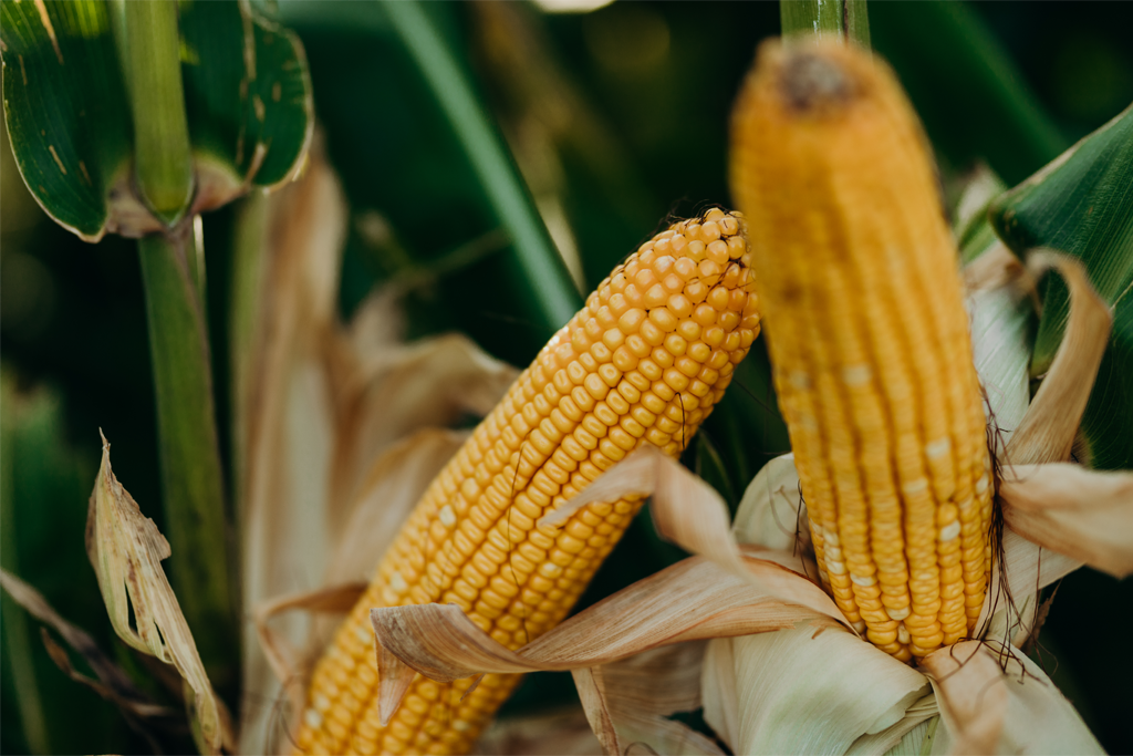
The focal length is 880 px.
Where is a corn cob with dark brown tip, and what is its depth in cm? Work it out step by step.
Location: (868, 342)
Opposite edges: (809, 48), (932, 651)
Span in the image = √((932 − 809)² + (651 − 48)²) = 615 px
Physical span ≈ 12.6 cm
Distance = focal length × physical span / span in the image = 880 × 12.6 / 615 = 18.0 cm
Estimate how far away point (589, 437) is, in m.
0.242
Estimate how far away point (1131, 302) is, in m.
0.258
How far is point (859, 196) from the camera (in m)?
0.161
